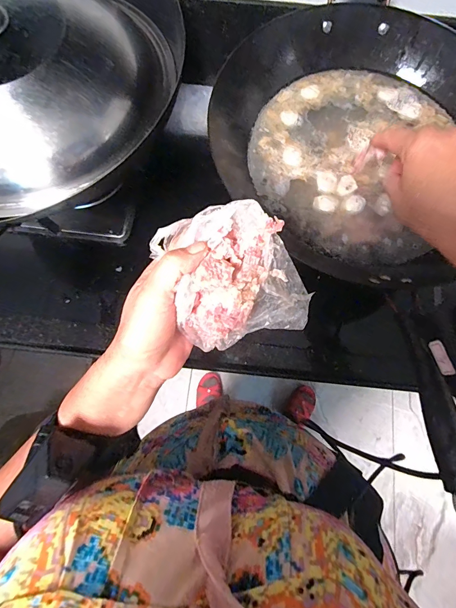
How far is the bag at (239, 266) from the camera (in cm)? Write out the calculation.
Edge pixels: (207, 207), (253, 332)
Physical size ≈ 9.8 cm
Apparent size = √((253 - 207)² + (332 - 207)²) = 133 px
Focal length ≈ 330 px
Distance = focal length × physical size / apparent size = 330 × 9.8 / 133 = 24.3 cm
